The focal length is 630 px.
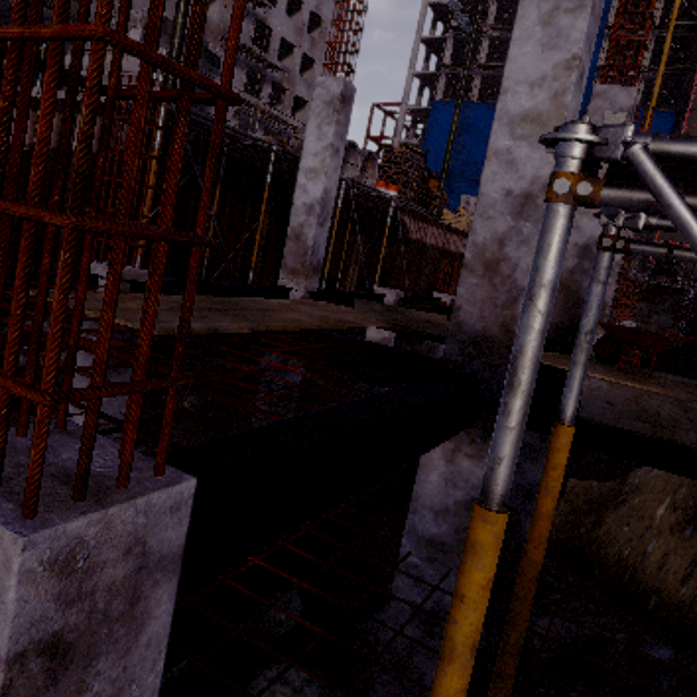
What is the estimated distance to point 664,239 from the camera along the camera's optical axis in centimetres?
6071

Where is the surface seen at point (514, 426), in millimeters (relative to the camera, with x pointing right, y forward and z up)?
(432, 1754, -198)

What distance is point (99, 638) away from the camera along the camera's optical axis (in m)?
1.65

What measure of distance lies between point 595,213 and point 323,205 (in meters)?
9.76

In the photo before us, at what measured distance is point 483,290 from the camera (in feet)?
19.4

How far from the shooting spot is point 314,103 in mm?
12057

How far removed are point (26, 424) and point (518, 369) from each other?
1.45 metres

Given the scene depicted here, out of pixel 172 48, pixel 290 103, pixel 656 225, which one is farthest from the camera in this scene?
pixel 290 103

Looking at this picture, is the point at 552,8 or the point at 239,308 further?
the point at 239,308

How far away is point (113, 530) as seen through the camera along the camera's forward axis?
1589 mm

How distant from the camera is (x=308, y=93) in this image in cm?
6130

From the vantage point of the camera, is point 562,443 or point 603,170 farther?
point 562,443

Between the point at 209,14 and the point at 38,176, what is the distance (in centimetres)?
5445

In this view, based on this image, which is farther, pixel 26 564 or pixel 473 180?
pixel 473 180

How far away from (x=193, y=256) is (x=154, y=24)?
60 centimetres

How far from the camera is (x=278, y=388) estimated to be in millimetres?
11745

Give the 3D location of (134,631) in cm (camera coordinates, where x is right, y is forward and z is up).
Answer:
(-61, 178, -79)

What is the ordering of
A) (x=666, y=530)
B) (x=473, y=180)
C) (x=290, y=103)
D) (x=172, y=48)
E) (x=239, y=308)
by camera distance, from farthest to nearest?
(x=473, y=180) > (x=290, y=103) > (x=172, y=48) > (x=666, y=530) > (x=239, y=308)

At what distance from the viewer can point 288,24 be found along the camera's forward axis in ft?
182

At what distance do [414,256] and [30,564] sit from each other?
2960 centimetres

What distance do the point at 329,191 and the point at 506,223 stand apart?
23.4 ft

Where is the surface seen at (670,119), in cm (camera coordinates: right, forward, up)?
(2952, 6079, 2164)

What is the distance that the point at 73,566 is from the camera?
149 cm
